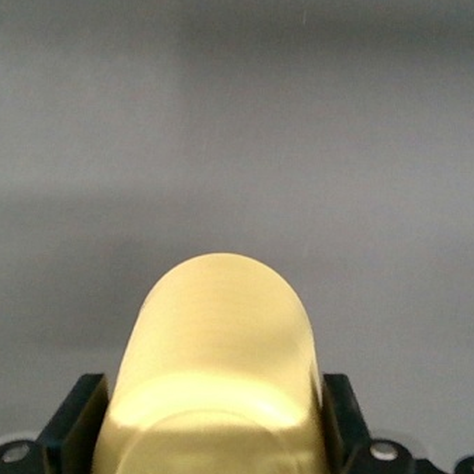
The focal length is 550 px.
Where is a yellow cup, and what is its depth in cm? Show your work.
Position in the image: (211, 450)
Endpoints: (111, 402), (318, 402)
Size in pixels = 318 - 111 = 207 px
True size ≈ 5.4 cm
Distance = focal length * true size / size in pixels = 550 * 5.4 / 207 = 14.3 cm
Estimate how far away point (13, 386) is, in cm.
44.5
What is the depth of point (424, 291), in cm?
41.4
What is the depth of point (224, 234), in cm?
41.1
